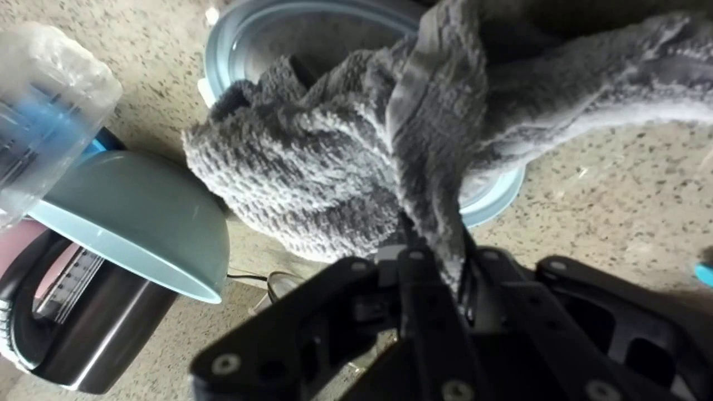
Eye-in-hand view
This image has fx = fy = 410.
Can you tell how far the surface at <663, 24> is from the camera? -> 129 millimeters
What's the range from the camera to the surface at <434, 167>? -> 140 millimeters
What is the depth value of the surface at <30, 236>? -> 505 millimeters
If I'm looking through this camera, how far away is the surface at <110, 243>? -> 479 millimeters
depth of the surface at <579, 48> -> 143 millimeters
